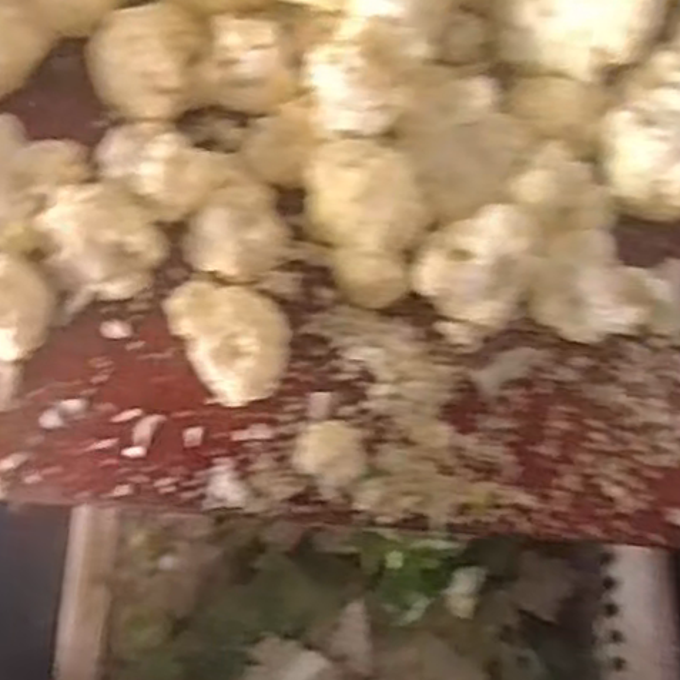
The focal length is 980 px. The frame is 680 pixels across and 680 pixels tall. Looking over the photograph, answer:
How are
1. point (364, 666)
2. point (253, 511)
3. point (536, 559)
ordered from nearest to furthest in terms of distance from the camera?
point (253, 511), point (364, 666), point (536, 559)

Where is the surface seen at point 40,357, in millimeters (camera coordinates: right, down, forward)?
(-175, 10, 556)

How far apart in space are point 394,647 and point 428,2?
1.299ft

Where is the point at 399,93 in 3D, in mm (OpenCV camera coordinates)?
(31, -137, 560)

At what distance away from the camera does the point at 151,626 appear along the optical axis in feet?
2.135

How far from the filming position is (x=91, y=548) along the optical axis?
0.581 meters

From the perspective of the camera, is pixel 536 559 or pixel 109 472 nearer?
pixel 109 472

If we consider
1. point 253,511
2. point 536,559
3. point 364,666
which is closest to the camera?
point 253,511

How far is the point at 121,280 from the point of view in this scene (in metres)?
0.538

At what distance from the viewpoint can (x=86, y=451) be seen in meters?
0.536

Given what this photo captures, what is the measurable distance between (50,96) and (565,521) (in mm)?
406

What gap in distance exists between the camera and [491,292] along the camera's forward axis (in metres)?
0.547

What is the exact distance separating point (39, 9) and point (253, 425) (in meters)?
0.283

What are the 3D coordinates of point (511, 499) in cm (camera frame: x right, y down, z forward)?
(9.0, 8.7, 54.6)

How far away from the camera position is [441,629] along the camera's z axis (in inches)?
25.97

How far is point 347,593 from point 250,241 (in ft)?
0.808

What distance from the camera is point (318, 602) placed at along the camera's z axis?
64.5 centimetres

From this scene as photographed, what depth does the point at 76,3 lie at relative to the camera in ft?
1.927

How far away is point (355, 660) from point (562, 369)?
0.220 metres

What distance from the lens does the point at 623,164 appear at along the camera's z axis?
0.564 metres

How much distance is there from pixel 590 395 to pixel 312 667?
0.229 meters

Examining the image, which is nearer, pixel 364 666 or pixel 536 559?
pixel 364 666
